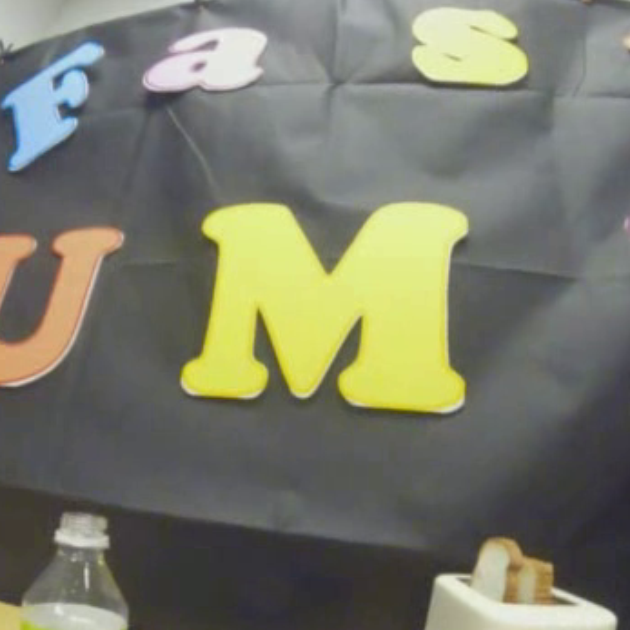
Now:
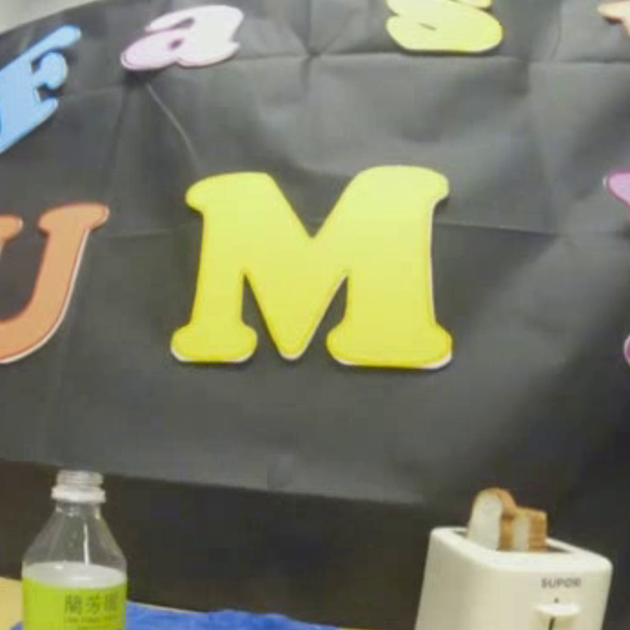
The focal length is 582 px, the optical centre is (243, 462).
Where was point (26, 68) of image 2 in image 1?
[47, 84]
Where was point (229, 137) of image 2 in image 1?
[249, 165]
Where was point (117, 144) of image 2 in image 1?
[135, 168]
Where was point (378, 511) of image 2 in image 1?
[383, 555]
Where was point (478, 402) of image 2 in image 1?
[488, 447]
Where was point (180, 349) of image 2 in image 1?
[190, 382]
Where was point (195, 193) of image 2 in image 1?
[211, 223]
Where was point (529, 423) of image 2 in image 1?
[539, 470]
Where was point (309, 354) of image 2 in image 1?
[320, 394]
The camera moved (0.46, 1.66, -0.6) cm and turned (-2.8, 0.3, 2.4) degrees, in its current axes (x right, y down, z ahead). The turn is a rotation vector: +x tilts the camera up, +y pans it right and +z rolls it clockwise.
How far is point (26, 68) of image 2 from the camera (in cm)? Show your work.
In image 1: (47, 84)
Lens distortion: too large to triangulate
Estimated depth ≈ 97.7 cm
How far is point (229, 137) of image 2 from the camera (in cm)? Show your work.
In image 1: (249, 165)
Lens distortion: too large to triangulate
Estimated depth ≈ 78.5 cm
